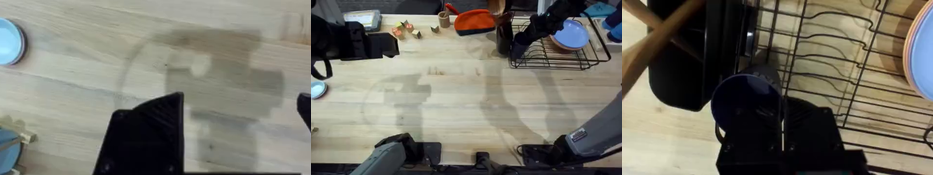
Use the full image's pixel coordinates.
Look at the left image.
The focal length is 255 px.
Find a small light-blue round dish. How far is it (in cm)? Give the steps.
Position in the image: (1, 41)
Endpoints: (1, 17), (1, 65)
Span in the image = 65 - 17 = 48 px
Physical span ≈ 8.3 cm
Depth = focal length * physical span / span in the image = 255 * 8.3 / 48 = 44.1 cm
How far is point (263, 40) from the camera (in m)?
0.423
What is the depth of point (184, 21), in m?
0.431
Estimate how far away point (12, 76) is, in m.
0.465
